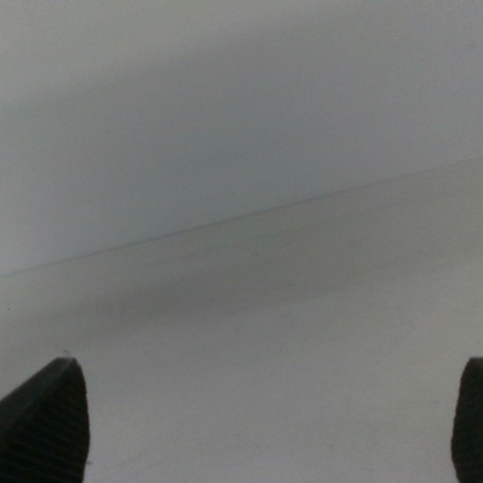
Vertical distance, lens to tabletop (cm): 26
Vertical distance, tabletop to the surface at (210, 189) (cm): 4
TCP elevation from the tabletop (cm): 18
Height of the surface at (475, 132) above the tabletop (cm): 3
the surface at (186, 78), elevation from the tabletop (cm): 16
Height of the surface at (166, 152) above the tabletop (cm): 9
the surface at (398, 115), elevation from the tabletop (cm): 7
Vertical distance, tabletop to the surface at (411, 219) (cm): 0
